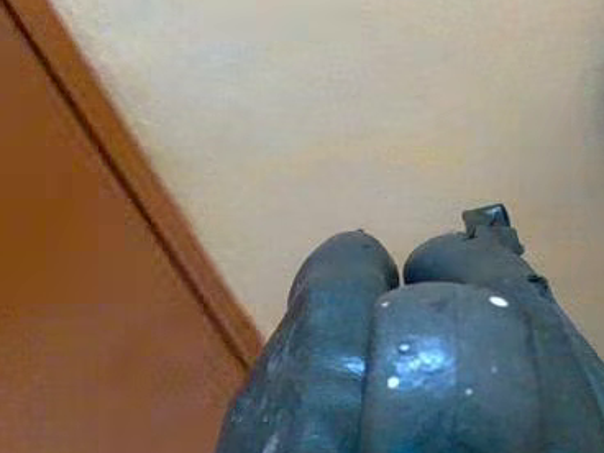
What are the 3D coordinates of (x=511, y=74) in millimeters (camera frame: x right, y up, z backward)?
(184, 133, -569)

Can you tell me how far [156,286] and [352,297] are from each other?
673 mm

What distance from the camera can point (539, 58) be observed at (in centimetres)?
56.0

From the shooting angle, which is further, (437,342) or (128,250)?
(128,250)

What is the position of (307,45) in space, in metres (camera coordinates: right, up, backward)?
(0.006, 0.154, -0.565)

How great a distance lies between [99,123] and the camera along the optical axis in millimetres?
615

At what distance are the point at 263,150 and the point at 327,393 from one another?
57.3cm

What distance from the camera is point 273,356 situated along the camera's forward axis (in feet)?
0.232

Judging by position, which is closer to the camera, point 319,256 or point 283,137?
point 319,256

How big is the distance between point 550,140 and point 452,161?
0.093m

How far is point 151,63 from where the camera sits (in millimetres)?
582

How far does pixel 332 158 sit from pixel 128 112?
187 millimetres

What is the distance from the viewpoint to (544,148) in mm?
605

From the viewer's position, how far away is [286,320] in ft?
0.250

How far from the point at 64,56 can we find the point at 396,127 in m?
0.290

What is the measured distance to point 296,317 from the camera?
72 mm

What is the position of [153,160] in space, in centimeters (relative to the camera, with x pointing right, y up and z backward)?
(-13.6, 6.2, -63.9)

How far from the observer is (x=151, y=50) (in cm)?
57.5

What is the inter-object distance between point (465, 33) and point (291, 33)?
14.7 centimetres

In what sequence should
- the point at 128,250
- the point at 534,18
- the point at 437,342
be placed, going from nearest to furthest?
the point at 437,342 < the point at 534,18 < the point at 128,250

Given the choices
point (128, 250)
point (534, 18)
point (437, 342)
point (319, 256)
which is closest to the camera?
point (437, 342)

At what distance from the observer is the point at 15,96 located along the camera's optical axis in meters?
0.598

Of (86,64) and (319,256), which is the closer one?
(319,256)
